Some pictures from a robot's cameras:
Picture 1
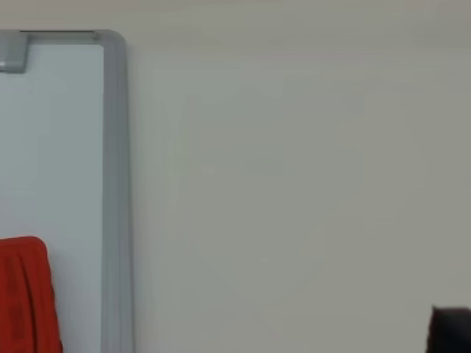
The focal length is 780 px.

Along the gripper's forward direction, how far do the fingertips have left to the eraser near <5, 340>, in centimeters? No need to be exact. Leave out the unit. 22
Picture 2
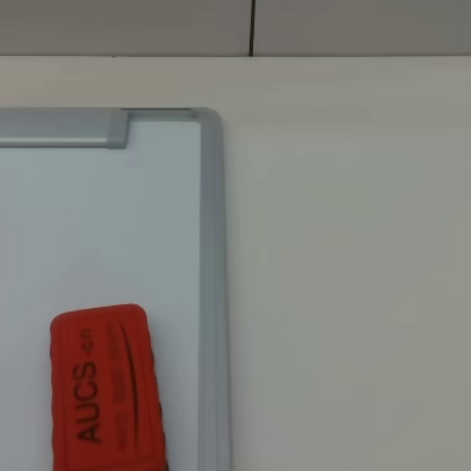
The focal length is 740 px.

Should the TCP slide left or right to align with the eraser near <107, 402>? left
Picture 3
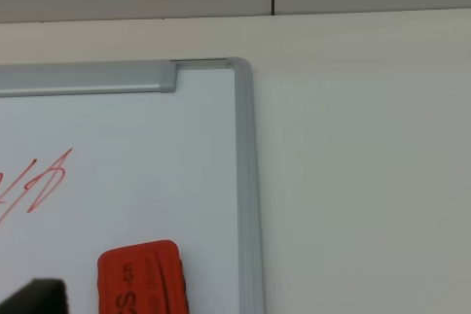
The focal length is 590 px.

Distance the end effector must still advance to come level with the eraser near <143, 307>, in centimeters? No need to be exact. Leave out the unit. 21
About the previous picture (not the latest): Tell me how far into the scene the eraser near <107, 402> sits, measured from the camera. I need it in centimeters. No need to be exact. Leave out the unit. 38
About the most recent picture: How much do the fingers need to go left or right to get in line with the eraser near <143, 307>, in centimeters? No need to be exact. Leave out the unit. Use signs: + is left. +7
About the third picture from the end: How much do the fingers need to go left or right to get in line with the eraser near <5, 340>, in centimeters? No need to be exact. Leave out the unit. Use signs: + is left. +5
